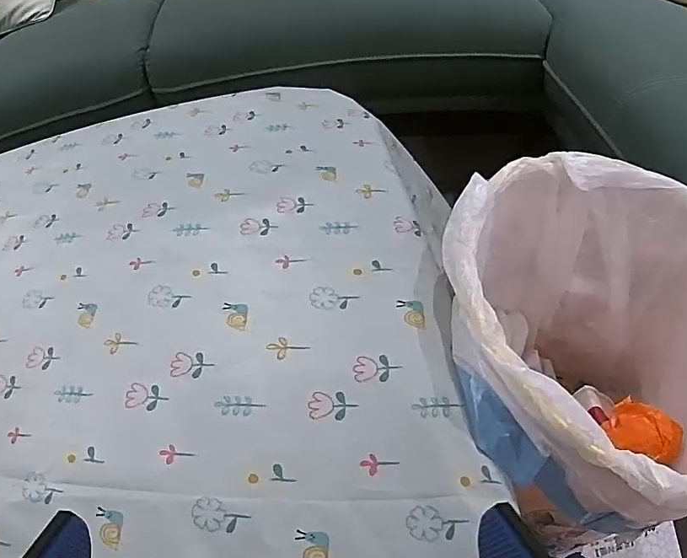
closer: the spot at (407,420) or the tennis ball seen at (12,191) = Not found
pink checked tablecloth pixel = Not in frame
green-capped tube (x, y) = No green-capped tube visible
